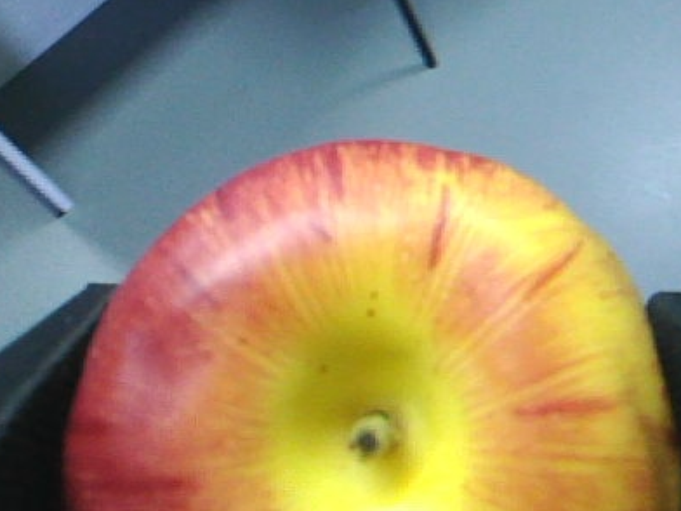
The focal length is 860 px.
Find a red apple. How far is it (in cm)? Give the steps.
Location: (374, 374)
Endpoints: (87, 360), (657, 360)
Apparent size = 657 - 87 = 570 px
Actual size ≈ 6.6 cm
Depth = focal length * actual size / apparent size = 860 * 6.6 / 570 = 10.0 cm
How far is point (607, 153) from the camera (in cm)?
137.1
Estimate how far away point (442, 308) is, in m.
0.098
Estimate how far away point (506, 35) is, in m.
1.526
